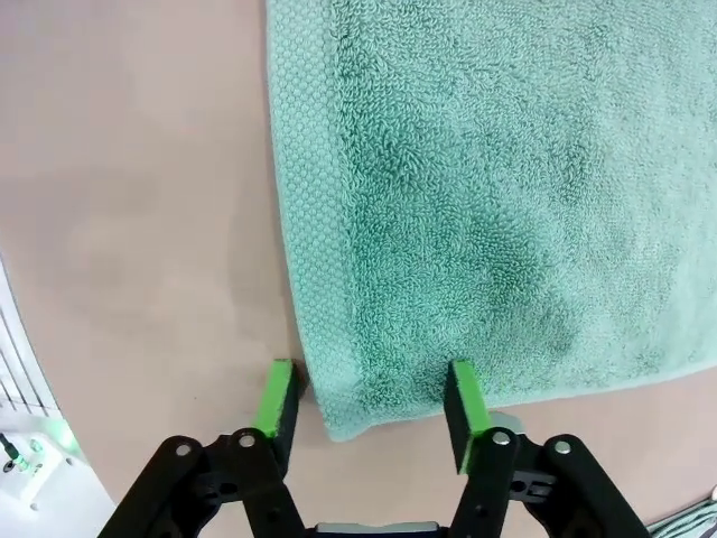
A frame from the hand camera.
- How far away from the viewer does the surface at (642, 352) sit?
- It's 15.6 centimetres away.
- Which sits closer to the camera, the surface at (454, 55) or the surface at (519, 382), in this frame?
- The surface at (454, 55) sits closer.
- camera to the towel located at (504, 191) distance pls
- That's 12.3 centimetres.
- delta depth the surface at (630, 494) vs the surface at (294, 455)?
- Roughly 4.4 centimetres.
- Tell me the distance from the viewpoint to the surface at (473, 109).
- The depth is 11.3 centimetres.
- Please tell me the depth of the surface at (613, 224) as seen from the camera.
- Roughly 13.0 centimetres.
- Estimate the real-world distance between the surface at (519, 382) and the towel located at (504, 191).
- Somewhere around 8.0 centimetres.
